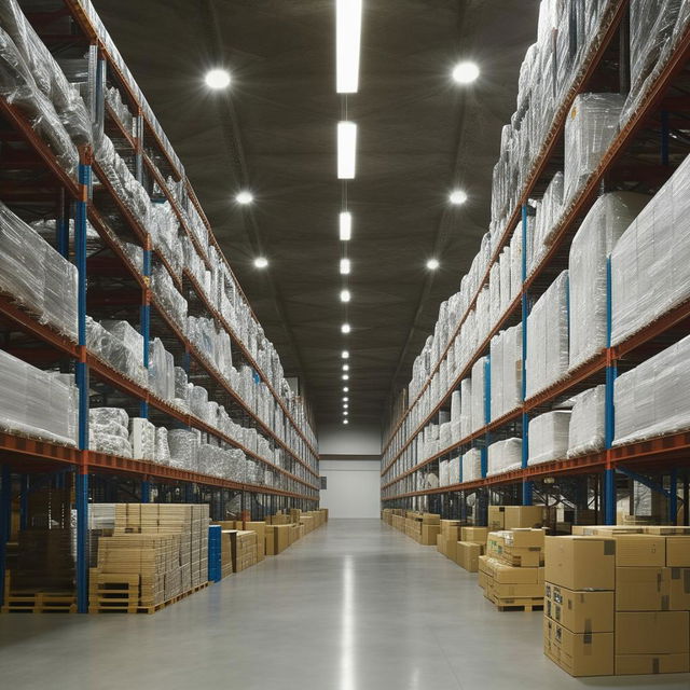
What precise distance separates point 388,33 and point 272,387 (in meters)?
14.3

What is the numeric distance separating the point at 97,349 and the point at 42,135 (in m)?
2.43

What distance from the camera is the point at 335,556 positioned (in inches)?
704

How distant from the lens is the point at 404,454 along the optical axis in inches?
1315

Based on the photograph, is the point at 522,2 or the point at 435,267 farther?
the point at 435,267

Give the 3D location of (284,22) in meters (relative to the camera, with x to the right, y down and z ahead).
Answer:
(-0.78, -4.16, 10.99)

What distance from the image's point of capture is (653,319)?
6012mm

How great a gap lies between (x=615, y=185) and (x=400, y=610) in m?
4.87

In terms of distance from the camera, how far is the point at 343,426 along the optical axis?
188 feet

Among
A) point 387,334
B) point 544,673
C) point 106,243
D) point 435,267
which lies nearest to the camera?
point 544,673

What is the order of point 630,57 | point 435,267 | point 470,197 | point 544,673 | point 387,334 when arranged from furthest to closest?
point 387,334
point 435,267
point 470,197
point 630,57
point 544,673

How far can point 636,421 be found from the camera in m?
6.45

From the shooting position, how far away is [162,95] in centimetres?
1293

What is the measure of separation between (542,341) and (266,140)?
7.19m

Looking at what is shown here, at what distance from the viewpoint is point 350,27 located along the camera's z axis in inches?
369

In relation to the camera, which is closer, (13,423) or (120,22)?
(13,423)

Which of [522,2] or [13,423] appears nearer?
[13,423]

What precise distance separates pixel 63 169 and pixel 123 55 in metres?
4.63

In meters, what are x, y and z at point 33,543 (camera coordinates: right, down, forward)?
(-3.23, 2.07, 8.87)

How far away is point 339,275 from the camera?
2273 cm

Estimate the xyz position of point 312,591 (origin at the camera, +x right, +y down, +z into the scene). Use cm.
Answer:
(-42, 315, 1091)

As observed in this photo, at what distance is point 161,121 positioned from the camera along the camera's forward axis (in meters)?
13.7

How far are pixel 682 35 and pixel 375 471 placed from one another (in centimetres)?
5164
